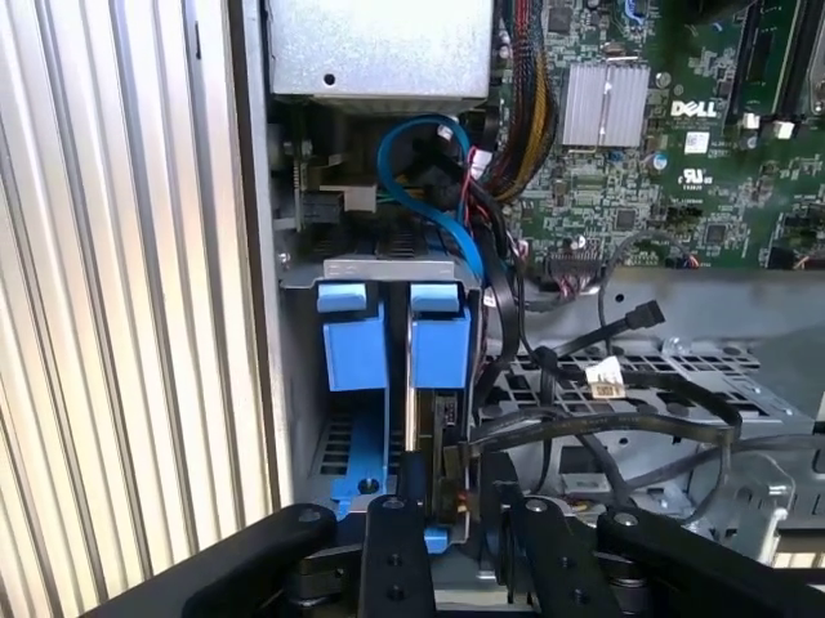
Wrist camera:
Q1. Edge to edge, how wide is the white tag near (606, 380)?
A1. 1.2 cm.

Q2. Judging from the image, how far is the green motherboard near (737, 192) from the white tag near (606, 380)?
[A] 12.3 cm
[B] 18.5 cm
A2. B

